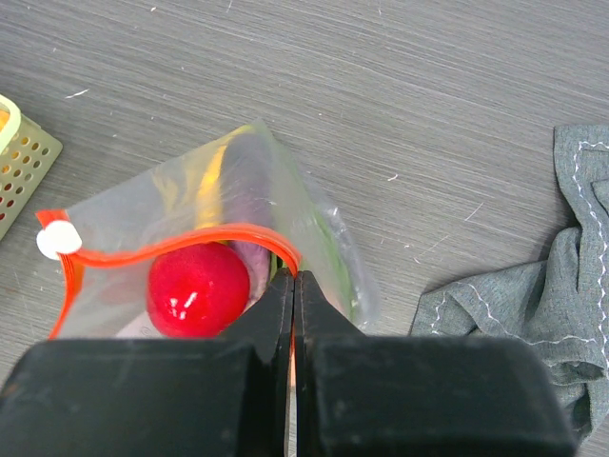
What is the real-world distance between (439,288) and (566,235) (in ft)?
0.451

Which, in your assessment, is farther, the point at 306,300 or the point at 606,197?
the point at 606,197

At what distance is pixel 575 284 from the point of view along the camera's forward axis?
1.189ft

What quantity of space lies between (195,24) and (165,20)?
0.033 meters

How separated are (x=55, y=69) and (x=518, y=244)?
1.709ft

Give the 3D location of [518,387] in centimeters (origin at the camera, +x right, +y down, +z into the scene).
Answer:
(1.9, 1.3, 3.2)

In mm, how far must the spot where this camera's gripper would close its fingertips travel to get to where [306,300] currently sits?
41

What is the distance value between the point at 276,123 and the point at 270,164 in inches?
1.93

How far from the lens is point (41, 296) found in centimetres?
36.3

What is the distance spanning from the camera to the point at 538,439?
1.17 inches

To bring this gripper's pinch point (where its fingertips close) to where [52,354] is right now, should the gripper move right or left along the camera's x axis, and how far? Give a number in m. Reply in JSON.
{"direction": "left", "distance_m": 0.021}

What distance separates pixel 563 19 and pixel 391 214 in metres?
0.305

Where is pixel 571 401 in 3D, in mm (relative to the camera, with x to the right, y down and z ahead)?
(259, 160, 352)

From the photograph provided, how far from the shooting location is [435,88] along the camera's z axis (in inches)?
15.95

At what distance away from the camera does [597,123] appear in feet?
1.338

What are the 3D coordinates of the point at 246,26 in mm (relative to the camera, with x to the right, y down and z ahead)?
(-57, -226, 405)

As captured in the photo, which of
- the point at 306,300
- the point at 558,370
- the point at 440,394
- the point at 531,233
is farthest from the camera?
the point at 531,233

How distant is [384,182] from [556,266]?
0.181 meters

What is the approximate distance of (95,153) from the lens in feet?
1.254

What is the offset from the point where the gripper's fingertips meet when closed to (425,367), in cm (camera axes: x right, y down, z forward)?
(1.4, -0.6, -11.6)

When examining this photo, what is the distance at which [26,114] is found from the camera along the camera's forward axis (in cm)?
38.4

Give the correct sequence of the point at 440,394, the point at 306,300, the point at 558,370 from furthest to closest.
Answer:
1. the point at 558,370
2. the point at 306,300
3. the point at 440,394

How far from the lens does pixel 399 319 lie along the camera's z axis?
0.375 meters

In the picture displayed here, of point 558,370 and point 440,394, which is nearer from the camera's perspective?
point 440,394

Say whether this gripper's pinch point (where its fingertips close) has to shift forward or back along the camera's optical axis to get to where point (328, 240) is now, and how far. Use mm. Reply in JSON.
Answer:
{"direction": "forward", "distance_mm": 228}

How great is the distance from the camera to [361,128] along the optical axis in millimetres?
396
